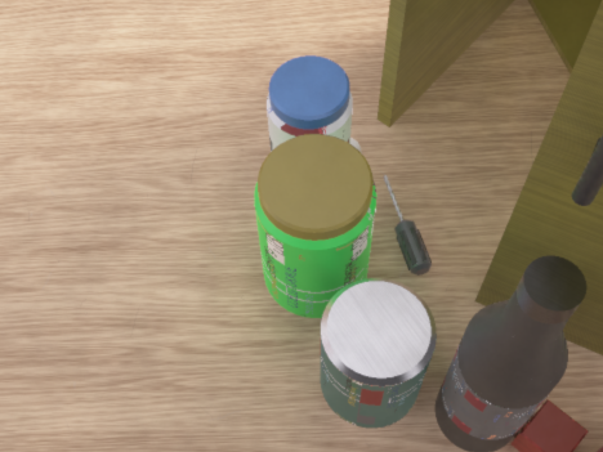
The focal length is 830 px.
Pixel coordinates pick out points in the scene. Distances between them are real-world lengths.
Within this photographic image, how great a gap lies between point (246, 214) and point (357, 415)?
203 mm

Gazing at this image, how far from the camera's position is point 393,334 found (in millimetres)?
535

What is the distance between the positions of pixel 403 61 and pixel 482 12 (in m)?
0.129

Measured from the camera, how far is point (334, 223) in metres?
0.533

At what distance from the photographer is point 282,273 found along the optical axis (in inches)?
23.50

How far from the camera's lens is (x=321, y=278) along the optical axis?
23.12 inches

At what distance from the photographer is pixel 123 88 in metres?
0.770

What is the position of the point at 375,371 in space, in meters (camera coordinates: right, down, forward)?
(0.046, 0.091, 0.524)

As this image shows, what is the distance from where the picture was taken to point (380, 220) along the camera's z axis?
0.699m

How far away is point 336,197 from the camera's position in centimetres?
54.2

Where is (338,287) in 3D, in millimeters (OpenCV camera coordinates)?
(27, 45, 609)

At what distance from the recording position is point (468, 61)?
777 millimetres

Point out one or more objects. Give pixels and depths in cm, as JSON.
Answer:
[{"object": "can", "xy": [375, 352], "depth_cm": 53.0}, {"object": "block", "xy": [549, 438], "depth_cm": 58.0}, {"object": "jar", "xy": [313, 220], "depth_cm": 53.4}, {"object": "bottle", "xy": [510, 358], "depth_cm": 46.8}]
